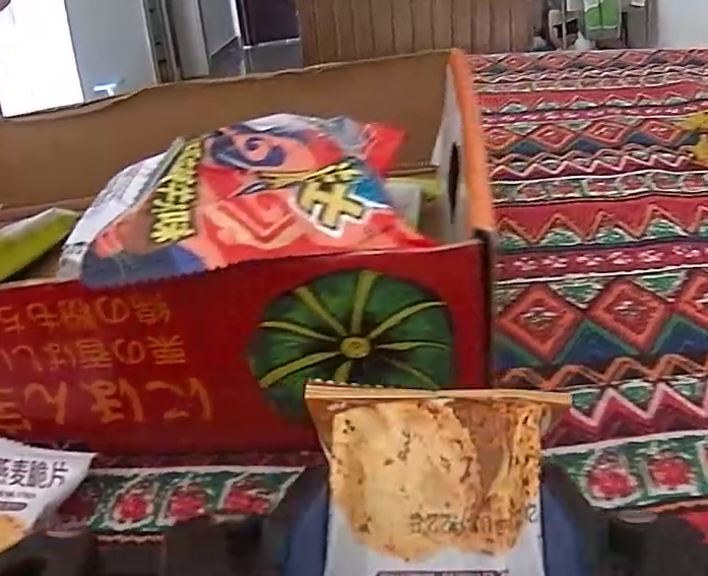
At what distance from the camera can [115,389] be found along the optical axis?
0.221m

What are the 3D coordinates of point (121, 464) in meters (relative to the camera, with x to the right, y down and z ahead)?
(-0.077, 0.057, 0.236)

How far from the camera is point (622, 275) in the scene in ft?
0.972

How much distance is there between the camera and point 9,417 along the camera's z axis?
0.233 m

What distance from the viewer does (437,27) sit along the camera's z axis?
1.151m

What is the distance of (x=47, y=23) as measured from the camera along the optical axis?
263.3 cm

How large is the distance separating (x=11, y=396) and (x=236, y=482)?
80 mm

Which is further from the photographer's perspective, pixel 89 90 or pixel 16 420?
pixel 89 90

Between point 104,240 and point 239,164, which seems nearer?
point 104,240

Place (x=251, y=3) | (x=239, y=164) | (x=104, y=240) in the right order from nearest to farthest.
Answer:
(x=104, y=240) < (x=239, y=164) < (x=251, y=3)

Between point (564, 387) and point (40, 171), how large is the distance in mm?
341

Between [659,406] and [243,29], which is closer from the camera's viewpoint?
[659,406]

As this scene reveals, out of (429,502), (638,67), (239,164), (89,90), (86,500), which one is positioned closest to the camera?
(429,502)

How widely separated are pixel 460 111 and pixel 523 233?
7.5 centimetres

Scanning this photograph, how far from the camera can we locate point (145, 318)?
0.672 feet

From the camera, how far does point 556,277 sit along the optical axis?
30.2 centimetres

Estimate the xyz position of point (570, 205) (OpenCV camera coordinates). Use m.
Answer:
(0.106, -0.041, 0.361)

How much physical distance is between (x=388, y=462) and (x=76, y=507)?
13.6 centimetres

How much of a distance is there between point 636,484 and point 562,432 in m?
0.031

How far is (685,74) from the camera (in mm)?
546

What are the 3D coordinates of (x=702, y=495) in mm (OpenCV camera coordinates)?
(95, 58, 188)

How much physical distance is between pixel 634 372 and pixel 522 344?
0.139 feet

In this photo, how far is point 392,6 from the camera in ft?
3.767
